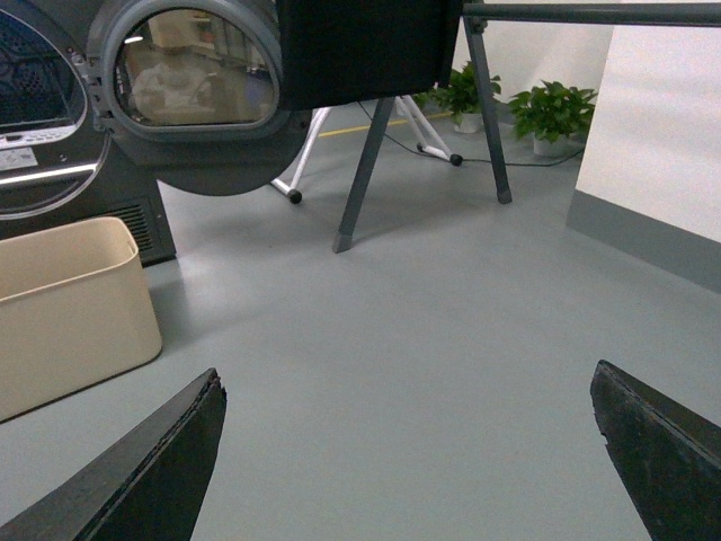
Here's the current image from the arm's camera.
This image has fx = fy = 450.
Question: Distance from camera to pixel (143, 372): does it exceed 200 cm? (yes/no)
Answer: No.

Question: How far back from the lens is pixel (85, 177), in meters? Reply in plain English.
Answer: The range from the camera to pixel (85, 177) is 1.044 m.

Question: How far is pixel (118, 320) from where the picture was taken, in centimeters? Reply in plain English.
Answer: Pixel (118, 320) sits 83.5 cm from the camera.

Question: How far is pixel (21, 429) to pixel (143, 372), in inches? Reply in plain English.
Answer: From pixel (21, 429) to pixel (143, 372) it is 8.2 in.

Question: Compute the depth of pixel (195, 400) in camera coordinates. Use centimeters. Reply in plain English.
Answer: In this image, the depth of pixel (195, 400) is roughly 8.7 cm.

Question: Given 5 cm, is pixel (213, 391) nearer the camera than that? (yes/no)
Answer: No.

